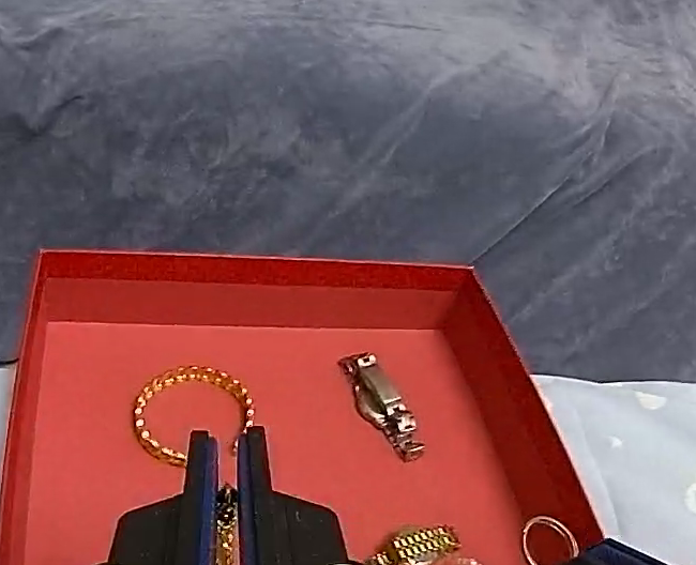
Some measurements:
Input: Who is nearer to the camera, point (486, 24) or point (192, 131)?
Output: Point (192, 131), I think.
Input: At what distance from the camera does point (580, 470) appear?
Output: 34.6 cm or so.
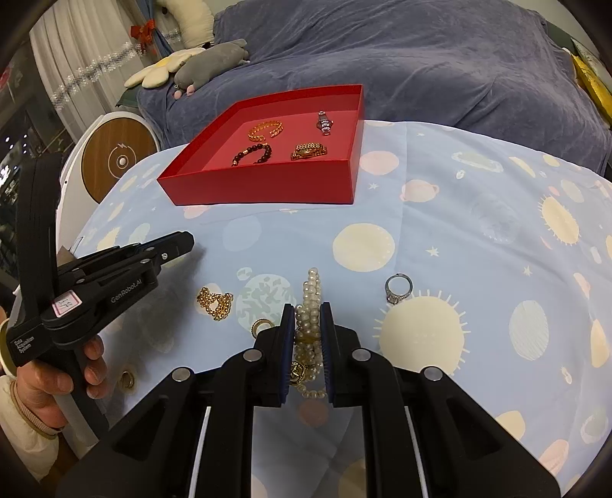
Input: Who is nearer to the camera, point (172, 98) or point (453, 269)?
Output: Point (453, 269), I think.
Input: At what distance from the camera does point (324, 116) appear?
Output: 32.0 cm or so.
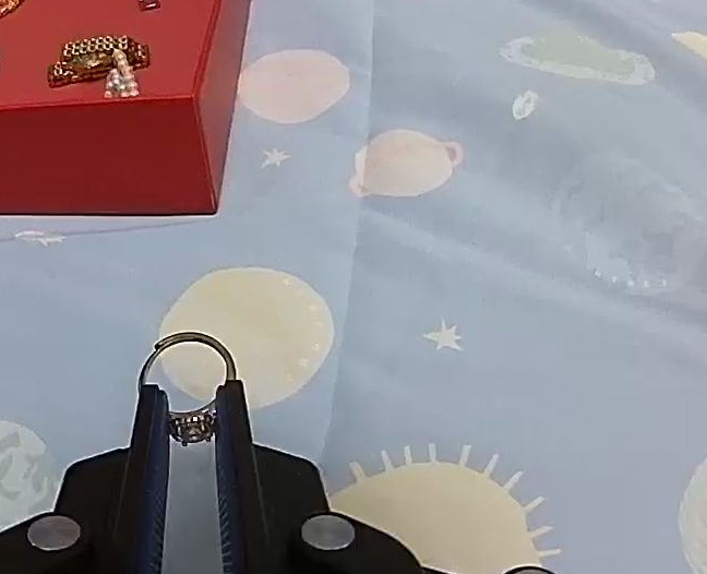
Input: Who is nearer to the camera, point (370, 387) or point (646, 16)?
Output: Point (370, 387), I think.
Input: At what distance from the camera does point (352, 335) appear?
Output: 19.5 cm or so.
